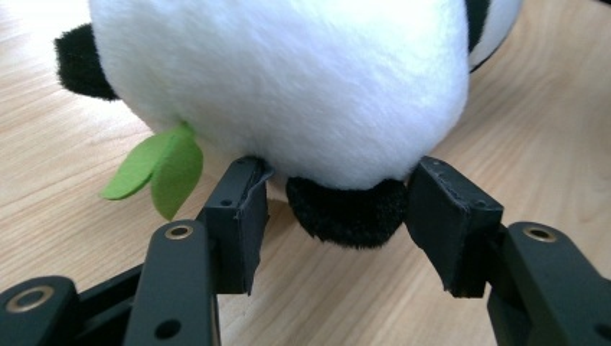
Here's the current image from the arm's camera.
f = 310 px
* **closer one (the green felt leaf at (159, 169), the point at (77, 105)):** green felt leaf at (159, 169)
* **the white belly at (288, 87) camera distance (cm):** 8.7
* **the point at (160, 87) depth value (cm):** 10.1
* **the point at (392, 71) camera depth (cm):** 8.8
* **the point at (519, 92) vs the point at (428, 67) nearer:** point at (428, 67)
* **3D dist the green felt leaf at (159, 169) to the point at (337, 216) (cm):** 6.1
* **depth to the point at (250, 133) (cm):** 10.1
